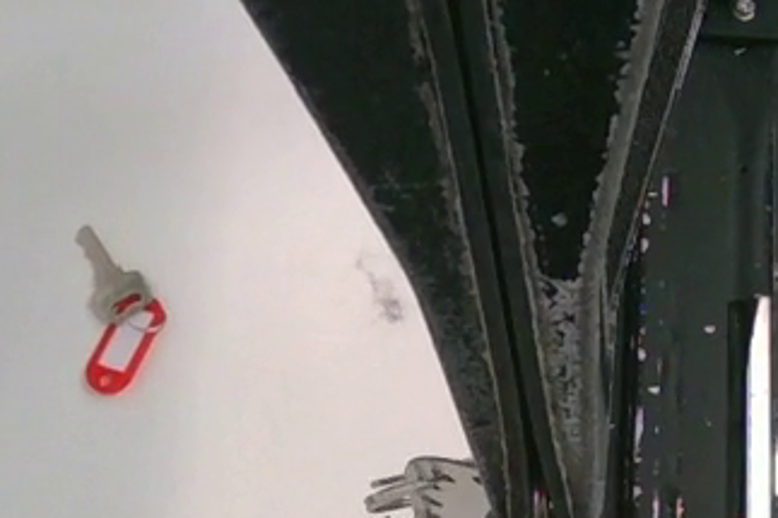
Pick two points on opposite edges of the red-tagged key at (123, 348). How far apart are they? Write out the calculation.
Physical span ≈ 4.3 cm
Endpoints: (102, 391), (145, 304)
Apparent span = sqrt((145 - 102)^2 + (391 - 304)^2) = 97 px
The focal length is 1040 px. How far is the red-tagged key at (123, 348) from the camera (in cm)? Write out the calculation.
Depth = focal length * physical span / apparent span = 1040 * 4.3 / 97 = 46.1 cm
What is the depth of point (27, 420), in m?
0.452
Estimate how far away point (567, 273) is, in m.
0.101
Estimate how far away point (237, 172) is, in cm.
48.9
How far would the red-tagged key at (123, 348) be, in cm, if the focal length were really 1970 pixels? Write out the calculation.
Depth = focal length * physical span / apparent span = 1970 * 4.3 / 97 = 87.3 cm
